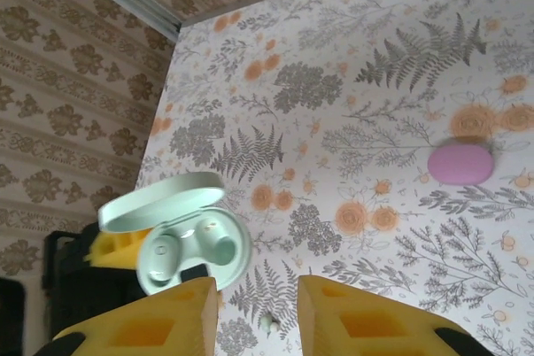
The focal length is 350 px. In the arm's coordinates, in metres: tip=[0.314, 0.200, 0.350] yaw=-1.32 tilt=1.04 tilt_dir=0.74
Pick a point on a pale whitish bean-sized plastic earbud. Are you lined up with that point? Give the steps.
Pale whitish bean-sized plastic earbud: pixel (165, 257)
Where the gripper would land if it went straight down: (470, 304)
Error right in the image: about -0.077 m
Error up in the image: about 0.021 m
Image right, in the arm's axes = (cos(yaw), sin(yaw)) = (cos(-1.32), sin(-1.32)) = (0.248, -0.969)
Image up, in the arm's axes = (-sin(yaw), cos(yaw)) = (0.969, 0.248)
Move = error right * image right + error up * image up = -0.077 * (0.248, -0.969) + 0.021 * (0.969, 0.248) = (0.001, 0.080) m
Target = tip + move = (0.314, 0.200) + (0.001, 0.080) = (0.315, 0.280) m
Distance to move = sqrt(0.001^2 + 0.080^2) = 0.080 m
Lined up (within 0.02 m)? 0.080 >= 0.02, so no
